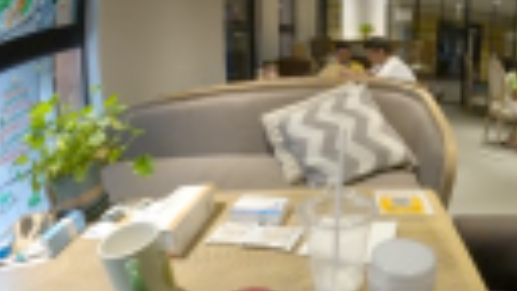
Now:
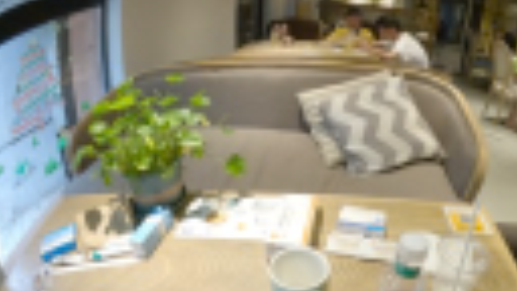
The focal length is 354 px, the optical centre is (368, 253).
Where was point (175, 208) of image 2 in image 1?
[92, 212]
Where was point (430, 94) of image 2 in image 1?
[398, 102]
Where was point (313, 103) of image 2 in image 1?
[274, 122]
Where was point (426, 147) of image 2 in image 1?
[393, 154]
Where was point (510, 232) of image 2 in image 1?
[480, 224]
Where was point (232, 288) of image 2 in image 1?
[103, 280]
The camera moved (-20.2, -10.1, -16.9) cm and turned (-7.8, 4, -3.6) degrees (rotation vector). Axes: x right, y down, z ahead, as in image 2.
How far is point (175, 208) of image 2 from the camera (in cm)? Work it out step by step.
Match in image 1: (92, 212)
Lens distortion: too large to triangulate
Depth by eye ≈ 69.3 cm
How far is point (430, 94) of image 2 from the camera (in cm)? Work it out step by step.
Match in image 1: (398, 102)
Lens distortion: too large to triangulate
Depth by eye ≈ 145.0 cm
